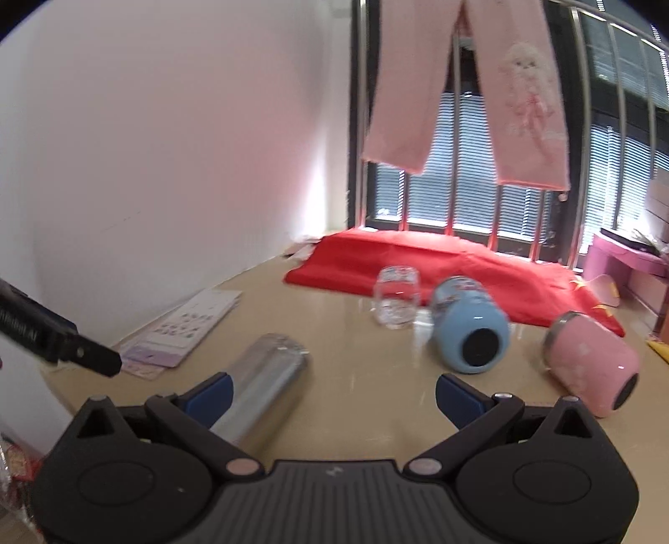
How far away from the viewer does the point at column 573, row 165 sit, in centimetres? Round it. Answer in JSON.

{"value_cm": 64}

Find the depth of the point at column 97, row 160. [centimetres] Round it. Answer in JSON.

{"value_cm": 27}

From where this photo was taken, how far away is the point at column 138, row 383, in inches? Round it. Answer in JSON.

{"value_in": 11}

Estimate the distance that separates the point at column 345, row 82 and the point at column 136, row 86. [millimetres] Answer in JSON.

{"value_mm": 745}

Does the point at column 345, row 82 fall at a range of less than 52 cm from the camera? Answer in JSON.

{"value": false}

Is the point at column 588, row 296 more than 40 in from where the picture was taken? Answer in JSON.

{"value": false}

